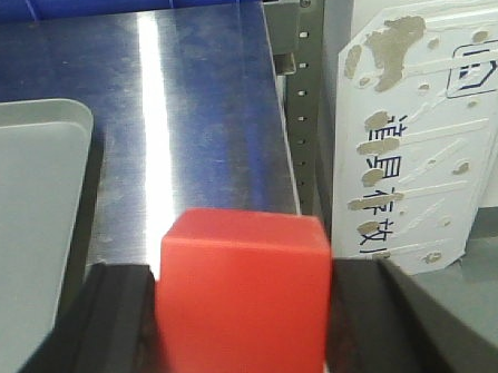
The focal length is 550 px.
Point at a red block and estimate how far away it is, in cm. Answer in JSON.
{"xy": [243, 291], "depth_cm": 9.8}
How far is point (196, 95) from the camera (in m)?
0.43
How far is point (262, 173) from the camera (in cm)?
36.6
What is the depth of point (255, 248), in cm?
9.8
